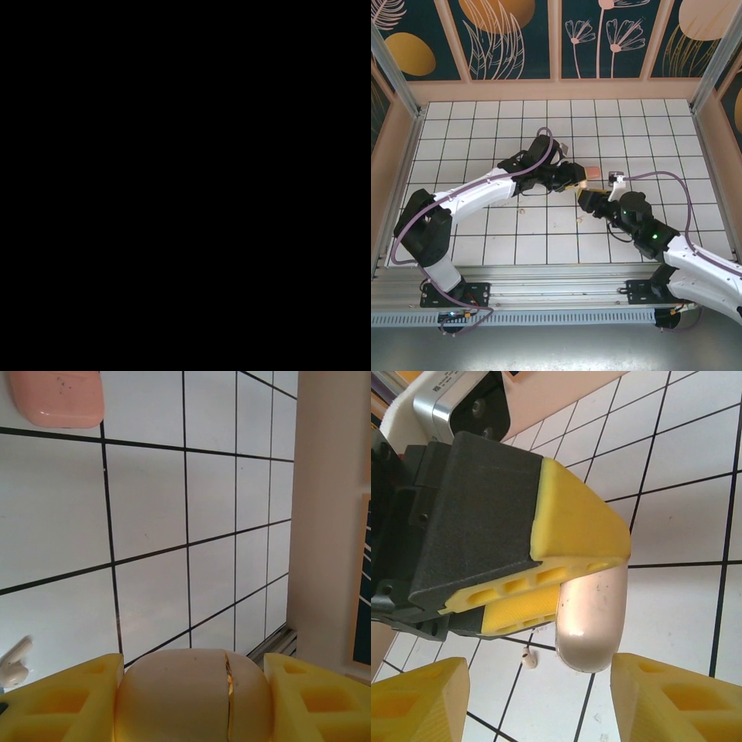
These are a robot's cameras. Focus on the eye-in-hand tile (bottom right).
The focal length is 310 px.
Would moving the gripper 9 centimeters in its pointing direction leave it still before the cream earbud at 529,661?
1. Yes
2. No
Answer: 1
